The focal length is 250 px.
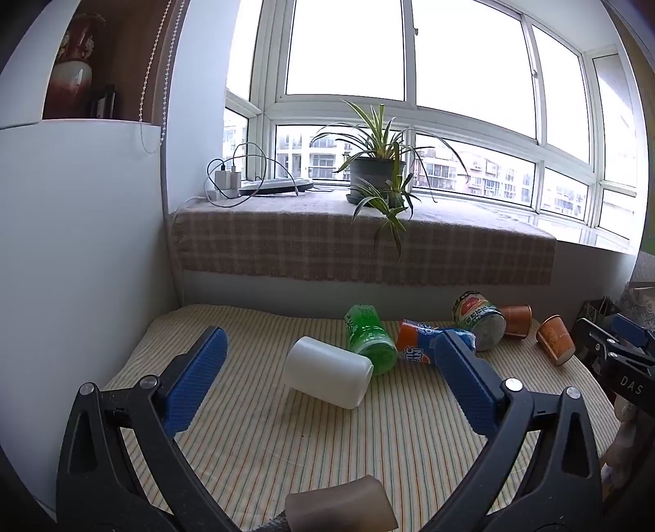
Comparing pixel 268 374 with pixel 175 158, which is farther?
pixel 175 158

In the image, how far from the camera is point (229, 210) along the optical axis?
18.87 inches

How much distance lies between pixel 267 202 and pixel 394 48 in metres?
1.121

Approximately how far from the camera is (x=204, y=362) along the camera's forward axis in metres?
0.085

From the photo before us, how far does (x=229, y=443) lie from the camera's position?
0.705ft

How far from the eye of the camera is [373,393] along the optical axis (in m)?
0.310

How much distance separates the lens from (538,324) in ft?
1.431

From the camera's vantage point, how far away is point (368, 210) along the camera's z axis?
20.24 inches

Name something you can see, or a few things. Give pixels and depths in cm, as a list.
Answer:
- striped mat (286, 446): 22.7 cm
- white cup (329, 372): 27.1 cm

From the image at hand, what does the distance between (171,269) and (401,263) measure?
520 mm

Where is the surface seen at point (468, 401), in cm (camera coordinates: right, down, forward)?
(5.1, 5.2, 7.1)

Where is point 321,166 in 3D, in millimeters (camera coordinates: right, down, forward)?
(-36, -464, 1210)

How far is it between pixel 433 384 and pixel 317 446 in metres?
0.195

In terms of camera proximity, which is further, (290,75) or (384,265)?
(290,75)

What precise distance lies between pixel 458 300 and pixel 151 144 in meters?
0.701

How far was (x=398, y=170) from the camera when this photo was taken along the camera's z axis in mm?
449

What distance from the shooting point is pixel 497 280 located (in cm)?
49.3
